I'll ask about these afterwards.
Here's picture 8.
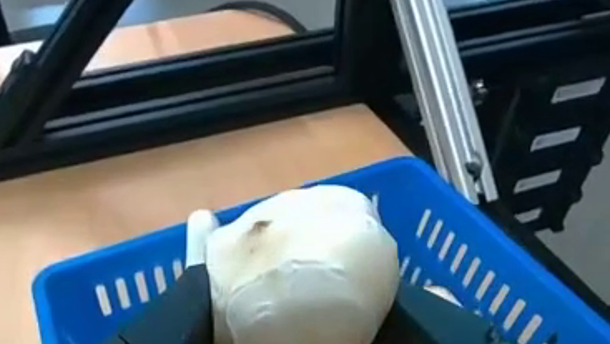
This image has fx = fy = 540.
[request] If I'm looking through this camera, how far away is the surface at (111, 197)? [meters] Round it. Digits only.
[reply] 0.28
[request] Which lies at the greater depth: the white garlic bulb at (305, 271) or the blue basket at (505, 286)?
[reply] blue basket
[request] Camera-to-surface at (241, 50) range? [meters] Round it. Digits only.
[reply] 0.37
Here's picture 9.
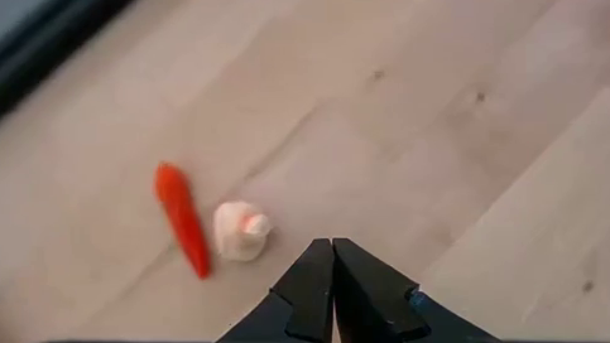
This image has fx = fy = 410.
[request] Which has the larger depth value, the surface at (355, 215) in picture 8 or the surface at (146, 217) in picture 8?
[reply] surface at (146, 217) in picture 8
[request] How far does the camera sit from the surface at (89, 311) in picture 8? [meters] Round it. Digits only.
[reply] 0.17
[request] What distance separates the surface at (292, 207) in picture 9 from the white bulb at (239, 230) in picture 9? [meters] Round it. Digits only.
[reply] 0.03
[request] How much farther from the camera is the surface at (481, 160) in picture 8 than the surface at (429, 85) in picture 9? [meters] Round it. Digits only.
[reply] 0.09
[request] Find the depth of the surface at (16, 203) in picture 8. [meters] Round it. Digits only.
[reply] 0.27
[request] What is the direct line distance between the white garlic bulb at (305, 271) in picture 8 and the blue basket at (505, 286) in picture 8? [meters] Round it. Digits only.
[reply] 0.13
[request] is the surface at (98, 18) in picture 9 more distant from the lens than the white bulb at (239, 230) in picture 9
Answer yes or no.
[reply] yes
